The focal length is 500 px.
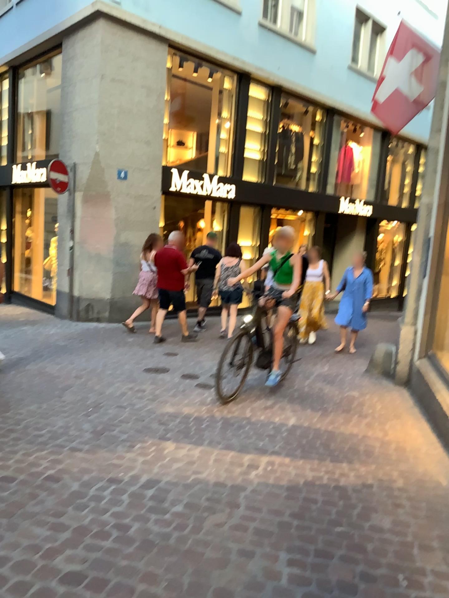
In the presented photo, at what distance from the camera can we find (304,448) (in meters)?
3.67

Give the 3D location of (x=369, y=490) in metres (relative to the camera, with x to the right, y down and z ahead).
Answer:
(0.89, 1.21, 3.04)

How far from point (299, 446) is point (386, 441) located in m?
0.77

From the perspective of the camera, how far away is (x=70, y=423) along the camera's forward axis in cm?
376

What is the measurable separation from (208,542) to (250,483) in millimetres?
710

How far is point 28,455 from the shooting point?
3.13 meters

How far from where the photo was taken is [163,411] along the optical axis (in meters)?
4.27

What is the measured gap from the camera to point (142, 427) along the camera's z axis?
3.82 m

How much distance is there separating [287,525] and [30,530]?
1250 mm

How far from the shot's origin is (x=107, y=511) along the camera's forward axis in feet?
8.32

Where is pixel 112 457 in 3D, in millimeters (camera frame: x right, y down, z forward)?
(-719, 1069, 3211)

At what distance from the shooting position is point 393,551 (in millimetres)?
2375

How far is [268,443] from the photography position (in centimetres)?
371

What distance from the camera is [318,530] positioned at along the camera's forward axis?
2521 mm

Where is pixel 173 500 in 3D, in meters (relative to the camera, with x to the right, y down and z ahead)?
(-0.28, 1.13, 2.72)
